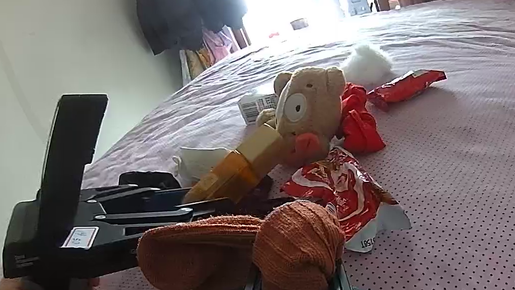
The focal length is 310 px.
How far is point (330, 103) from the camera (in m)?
0.265
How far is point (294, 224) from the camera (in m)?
0.117
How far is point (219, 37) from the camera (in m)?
2.101
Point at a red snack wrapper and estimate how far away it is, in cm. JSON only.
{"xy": [412, 83], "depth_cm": 32.8}
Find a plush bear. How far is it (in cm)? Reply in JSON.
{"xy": [307, 116], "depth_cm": 26.4}
